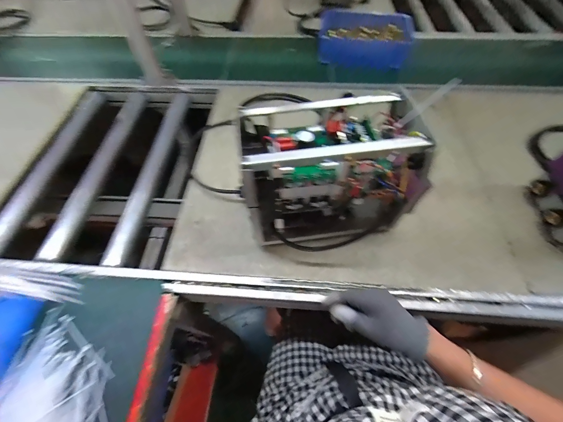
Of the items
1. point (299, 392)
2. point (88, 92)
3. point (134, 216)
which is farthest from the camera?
point (88, 92)

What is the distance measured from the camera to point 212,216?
1.834 ft

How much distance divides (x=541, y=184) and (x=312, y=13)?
1.010 m

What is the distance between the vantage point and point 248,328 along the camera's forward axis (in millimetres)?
1124

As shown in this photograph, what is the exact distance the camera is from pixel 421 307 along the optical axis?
0.464 meters

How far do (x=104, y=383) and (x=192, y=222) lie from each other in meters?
0.308

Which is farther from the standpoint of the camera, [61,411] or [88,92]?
[88,92]

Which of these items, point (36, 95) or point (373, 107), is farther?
point (36, 95)

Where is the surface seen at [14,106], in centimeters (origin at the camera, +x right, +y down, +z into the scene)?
(-87.4, -34.1, 82.4)

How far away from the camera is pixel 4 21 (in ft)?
3.634

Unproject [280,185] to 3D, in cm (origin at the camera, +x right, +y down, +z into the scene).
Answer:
(-0.2, -3.8, 38.2)

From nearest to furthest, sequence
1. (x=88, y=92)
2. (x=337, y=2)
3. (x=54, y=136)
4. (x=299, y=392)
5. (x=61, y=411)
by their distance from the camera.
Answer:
(x=61, y=411) < (x=299, y=392) < (x=54, y=136) < (x=88, y=92) < (x=337, y=2)

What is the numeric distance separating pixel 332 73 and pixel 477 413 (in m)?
0.899

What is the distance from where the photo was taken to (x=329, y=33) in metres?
0.891

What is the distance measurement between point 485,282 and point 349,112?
0.406 meters

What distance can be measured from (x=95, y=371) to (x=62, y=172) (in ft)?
2.067

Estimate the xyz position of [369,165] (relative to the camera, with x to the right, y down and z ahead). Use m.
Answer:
(0.127, -0.066, 0.362)

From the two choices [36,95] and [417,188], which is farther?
[36,95]

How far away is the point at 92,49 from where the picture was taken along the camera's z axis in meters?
0.991

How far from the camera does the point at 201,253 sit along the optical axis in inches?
20.92

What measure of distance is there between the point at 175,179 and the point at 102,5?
2.806 ft

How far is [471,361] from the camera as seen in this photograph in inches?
14.16

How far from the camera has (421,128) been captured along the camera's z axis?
361 mm
